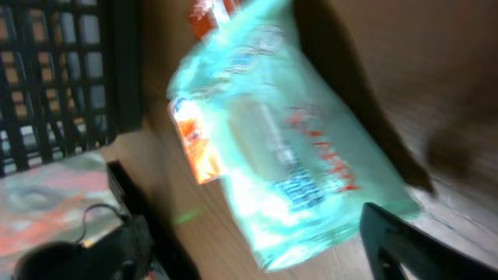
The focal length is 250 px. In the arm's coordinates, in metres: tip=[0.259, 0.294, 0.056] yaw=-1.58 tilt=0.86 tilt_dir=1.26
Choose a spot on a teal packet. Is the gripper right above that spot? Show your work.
Teal packet: at (288, 148)
Going straight down, the gripper lands at: (280, 214)
Error right in the image ≈ -0.003 m
Error up in the image ≈ 0.027 m
Image right, in the arm's axes = (cos(yaw), sin(yaw)) = (cos(-1.58), sin(-1.58)) = (-0.009, -1.000)
Image up, in the arm's axes = (-sin(yaw), cos(yaw)) = (1.000, -0.009)
Move = error right × image right + error up × image up = -0.003 × (-0.009, -1.000) + 0.027 × (1.000, -0.009) = (0.027, 0.003) m
New position = tip + move = (0.259, 0.294) + (0.027, 0.003) = (0.286, 0.297) m
Distance to move = √(0.027² + 0.003²) = 0.027 m
Lined up (within 0.02 m)? 0.027 ≥ 0.02, so no
